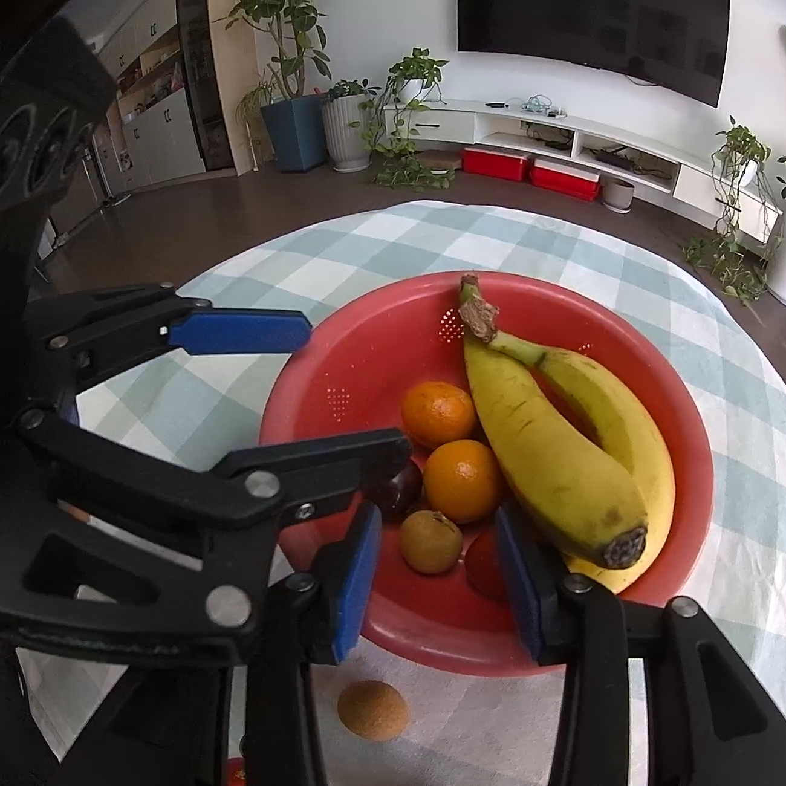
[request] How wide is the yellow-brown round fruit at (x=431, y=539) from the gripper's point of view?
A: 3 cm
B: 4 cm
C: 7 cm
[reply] A: 3 cm
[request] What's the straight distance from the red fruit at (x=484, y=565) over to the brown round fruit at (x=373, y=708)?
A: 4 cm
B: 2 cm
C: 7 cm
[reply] C: 7 cm
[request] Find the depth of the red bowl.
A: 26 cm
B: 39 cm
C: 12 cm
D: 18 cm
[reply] D: 18 cm
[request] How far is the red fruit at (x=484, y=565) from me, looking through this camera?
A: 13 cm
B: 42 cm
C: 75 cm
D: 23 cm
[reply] A: 13 cm
